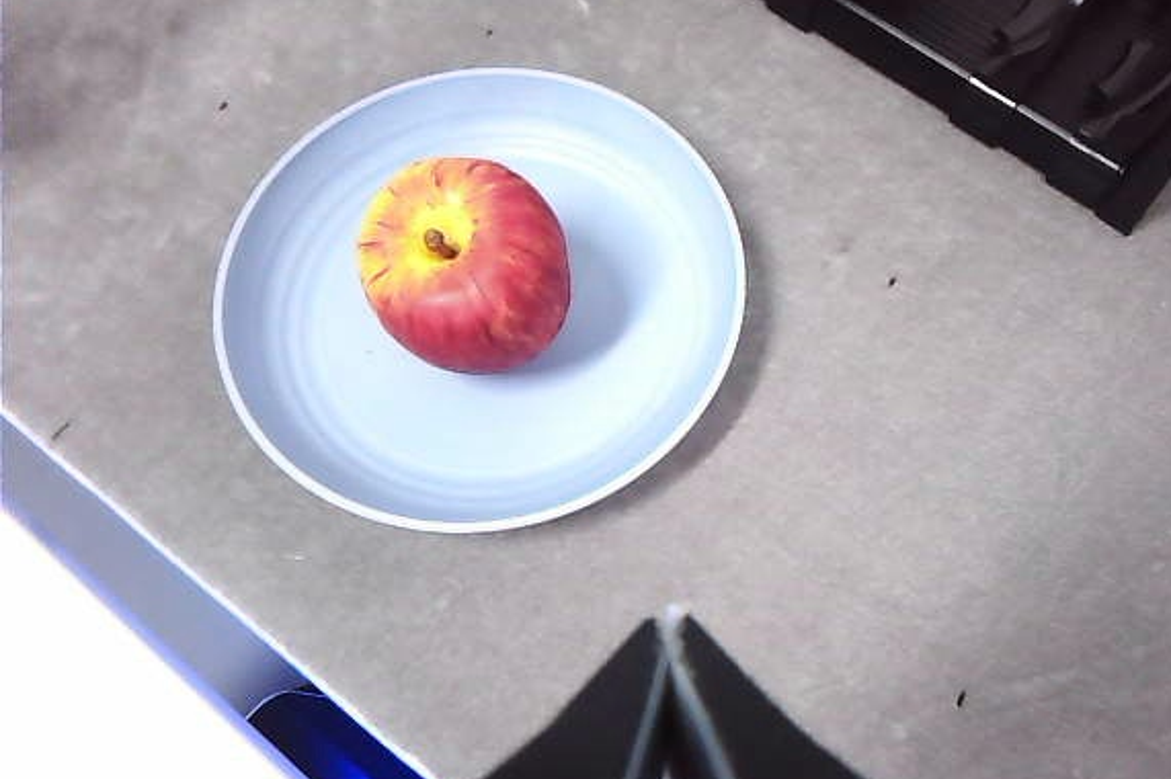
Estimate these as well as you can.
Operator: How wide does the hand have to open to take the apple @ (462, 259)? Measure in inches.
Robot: About 2.8 in.
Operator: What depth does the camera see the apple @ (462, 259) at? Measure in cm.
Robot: Approximately 30.9 cm.
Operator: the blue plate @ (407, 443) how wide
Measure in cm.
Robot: I'd say 19.6 cm.
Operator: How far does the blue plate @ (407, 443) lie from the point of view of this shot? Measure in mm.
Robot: I'd estimate 349 mm.
